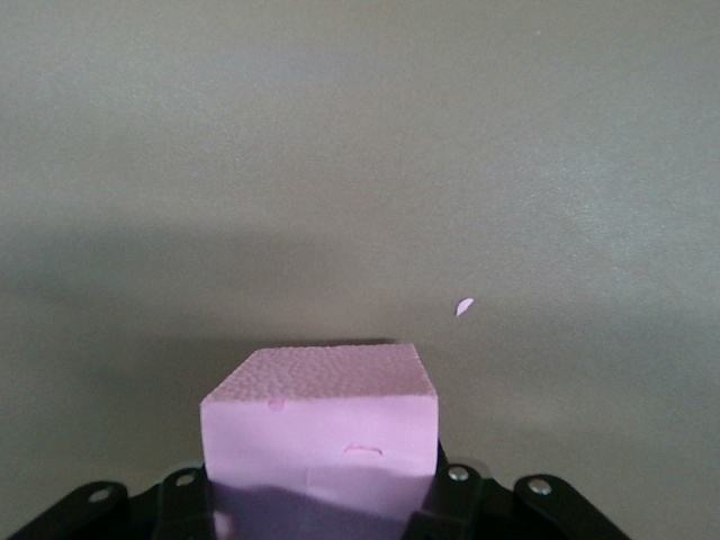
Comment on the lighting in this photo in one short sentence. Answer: The lighting is dim and uneven, with soft shadows across the surface and the lower front of the block.
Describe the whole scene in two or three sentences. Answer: A pinkish-purple foam-like block sits between two black gripper fingers at the bottom of the view. The surface beyond it is plain and greyish, with a small pale pink flake lying to the right of the block. Soft shadows fall across the surface.
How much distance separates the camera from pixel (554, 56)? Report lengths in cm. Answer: 16.6 centimeters
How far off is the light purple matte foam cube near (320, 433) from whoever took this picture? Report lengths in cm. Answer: 10.7 centimeters
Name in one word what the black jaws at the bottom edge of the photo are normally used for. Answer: Gripping
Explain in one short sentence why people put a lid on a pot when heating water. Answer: A lid traps heat and steam, so the water boils faster.
